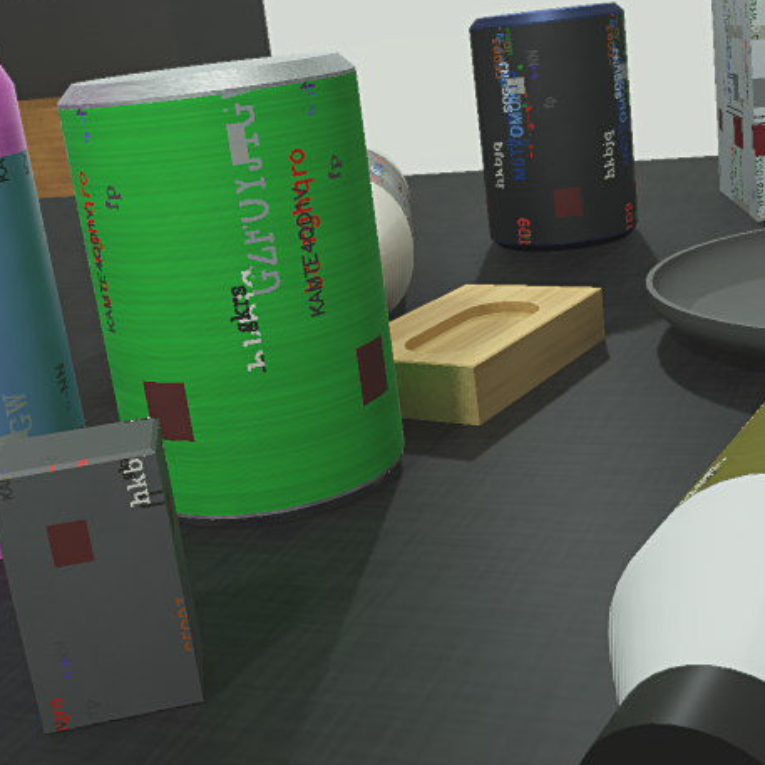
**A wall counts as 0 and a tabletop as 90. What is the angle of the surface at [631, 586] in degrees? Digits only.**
30

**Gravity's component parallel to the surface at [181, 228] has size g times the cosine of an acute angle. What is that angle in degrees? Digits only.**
0

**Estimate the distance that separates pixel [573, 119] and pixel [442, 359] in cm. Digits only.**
23

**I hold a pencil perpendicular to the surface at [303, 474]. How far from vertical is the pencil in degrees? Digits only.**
90

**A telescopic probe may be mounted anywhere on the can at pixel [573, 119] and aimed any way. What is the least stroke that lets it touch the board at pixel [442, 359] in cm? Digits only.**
13

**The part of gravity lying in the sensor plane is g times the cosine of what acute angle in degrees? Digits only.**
17

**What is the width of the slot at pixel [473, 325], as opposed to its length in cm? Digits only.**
3

